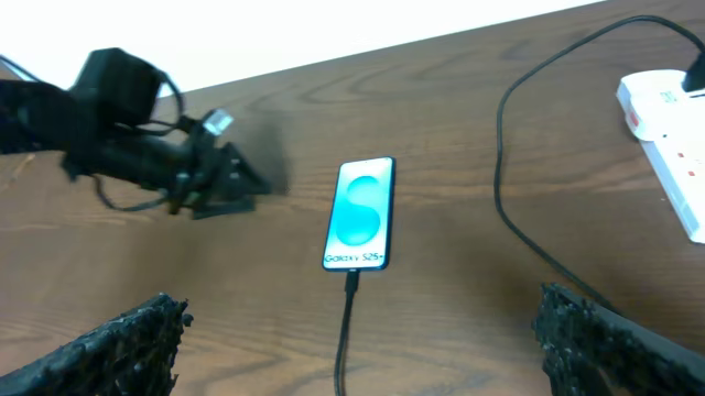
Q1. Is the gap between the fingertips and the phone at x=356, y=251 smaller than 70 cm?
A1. Yes.

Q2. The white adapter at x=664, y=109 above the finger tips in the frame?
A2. Yes.

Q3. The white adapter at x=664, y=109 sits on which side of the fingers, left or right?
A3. Right.

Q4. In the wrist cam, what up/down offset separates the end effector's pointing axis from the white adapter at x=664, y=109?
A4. Up: 0.9 cm.

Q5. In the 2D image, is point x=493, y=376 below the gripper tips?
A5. Yes.

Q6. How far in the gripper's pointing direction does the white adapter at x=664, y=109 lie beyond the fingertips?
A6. 26.2 cm.

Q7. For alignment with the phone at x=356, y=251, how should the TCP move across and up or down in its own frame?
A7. Right: 0.6 cm, then down: 15.0 cm.

